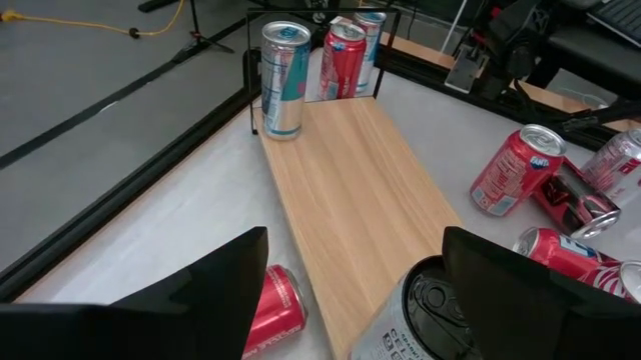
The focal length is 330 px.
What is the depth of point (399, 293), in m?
0.15
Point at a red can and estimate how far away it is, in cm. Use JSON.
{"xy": [272, 307], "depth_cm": 27.3}
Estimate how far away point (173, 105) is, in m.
1.82
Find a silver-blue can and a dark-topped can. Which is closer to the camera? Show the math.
Silver-blue can: at (283, 77), depth ~ 35.6 cm
Dark-topped can: at (429, 312), depth ~ 14.6 cm
Compare the depths: 14.6 < 35.6
Closer: dark-topped can
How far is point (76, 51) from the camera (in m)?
2.03
